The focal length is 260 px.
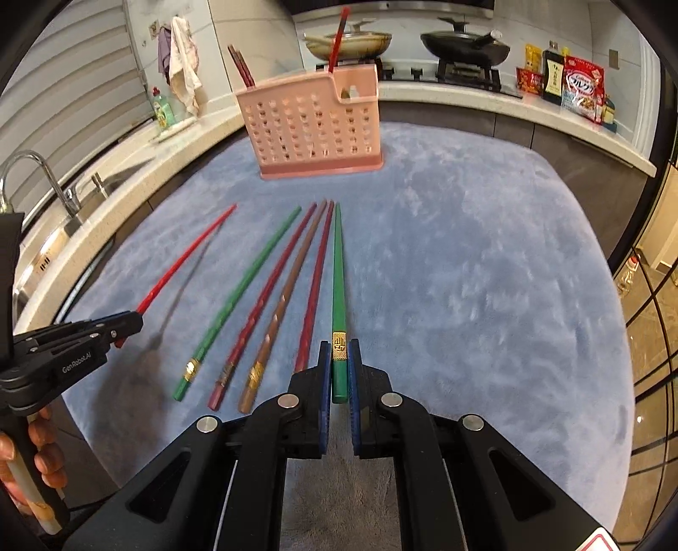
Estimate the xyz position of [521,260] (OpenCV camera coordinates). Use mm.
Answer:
(175, -23, 210)

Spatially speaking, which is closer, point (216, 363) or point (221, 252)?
point (216, 363)

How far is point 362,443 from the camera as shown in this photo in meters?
0.063

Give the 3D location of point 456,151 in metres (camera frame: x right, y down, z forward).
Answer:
(0.192, -0.221, 0.365)

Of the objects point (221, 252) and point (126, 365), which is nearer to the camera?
point (126, 365)

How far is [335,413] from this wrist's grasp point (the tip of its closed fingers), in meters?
0.055

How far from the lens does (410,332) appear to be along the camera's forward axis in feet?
0.608

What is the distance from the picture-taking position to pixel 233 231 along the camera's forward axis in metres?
0.291

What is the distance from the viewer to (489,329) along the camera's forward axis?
175mm

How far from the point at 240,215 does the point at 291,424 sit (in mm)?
298

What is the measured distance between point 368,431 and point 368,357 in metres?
0.113

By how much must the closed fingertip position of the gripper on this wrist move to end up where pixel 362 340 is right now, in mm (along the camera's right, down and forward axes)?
(15, 4, 58)

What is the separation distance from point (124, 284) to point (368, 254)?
0.322 meters

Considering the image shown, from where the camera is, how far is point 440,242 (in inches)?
9.35

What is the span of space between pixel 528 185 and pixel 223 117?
756mm

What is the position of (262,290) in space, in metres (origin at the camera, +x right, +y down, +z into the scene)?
(-0.068, 0.005, 0.223)

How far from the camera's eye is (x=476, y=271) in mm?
210

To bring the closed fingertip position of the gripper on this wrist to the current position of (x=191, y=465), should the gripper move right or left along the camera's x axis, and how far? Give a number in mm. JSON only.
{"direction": "left", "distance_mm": 37}

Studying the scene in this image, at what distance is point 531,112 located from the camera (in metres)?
0.436

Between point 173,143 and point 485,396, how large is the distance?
32.63 inches

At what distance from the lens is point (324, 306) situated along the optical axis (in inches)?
8.26

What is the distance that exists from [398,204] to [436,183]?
72mm

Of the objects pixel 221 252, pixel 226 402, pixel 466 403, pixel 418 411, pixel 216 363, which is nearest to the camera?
pixel 418 411

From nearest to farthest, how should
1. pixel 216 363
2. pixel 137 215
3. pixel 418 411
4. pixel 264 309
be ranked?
pixel 418 411, pixel 216 363, pixel 264 309, pixel 137 215

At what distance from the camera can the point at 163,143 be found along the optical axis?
1.958 feet

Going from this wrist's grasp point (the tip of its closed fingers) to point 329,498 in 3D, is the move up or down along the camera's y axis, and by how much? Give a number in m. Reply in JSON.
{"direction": "down", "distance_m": 0.093}

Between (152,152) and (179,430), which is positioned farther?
(152,152)
